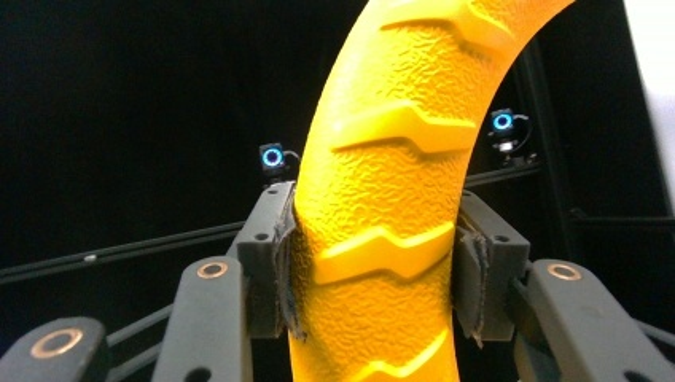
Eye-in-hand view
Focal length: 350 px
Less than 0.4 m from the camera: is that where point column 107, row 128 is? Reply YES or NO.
NO
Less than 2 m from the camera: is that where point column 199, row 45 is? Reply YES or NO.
YES
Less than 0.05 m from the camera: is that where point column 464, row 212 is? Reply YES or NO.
NO
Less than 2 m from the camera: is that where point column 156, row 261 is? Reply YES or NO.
YES
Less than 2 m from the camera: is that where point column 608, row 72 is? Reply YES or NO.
YES
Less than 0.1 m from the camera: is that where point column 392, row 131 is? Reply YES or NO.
YES
